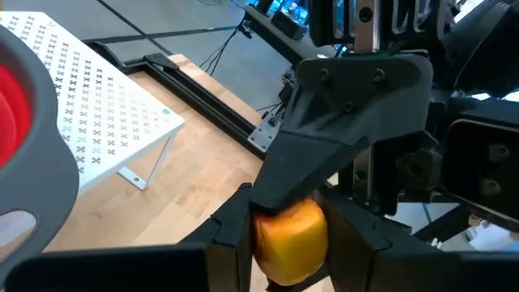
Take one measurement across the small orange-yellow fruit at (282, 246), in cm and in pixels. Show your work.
True span ≈ 2.6 cm
Endpoints: (255, 255), (327, 233)
Span in pixels = √((327 - 255)² + (255 - 233)²) = 75 px
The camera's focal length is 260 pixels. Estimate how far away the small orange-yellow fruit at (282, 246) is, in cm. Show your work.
Depth = focal length · true span / span in pixels = 260 · 2.6 / 75 = 9.0 cm
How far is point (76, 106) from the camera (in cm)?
24.5
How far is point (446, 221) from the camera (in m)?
0.530
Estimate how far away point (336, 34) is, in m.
0.136
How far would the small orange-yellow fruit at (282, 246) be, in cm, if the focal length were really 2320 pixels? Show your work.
Depth = focal length · true span / span in pixels = 2320 · 2.6 / 75 = 80.4 cm
